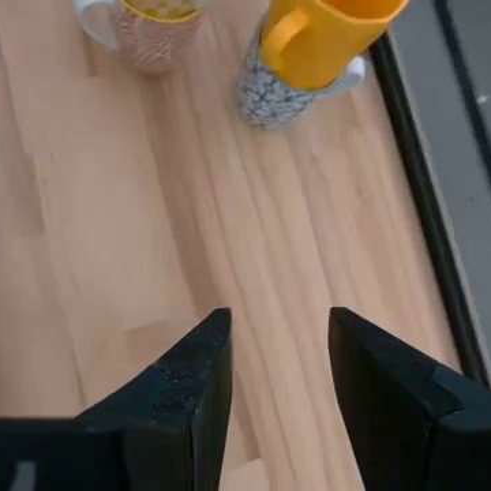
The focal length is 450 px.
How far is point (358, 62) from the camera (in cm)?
40.4
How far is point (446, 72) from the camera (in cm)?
168.2
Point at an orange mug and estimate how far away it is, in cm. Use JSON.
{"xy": [318, 33], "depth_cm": 30.7}
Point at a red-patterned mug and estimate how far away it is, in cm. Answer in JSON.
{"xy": [152, 40], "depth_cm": 37.1}
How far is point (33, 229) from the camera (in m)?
0.397
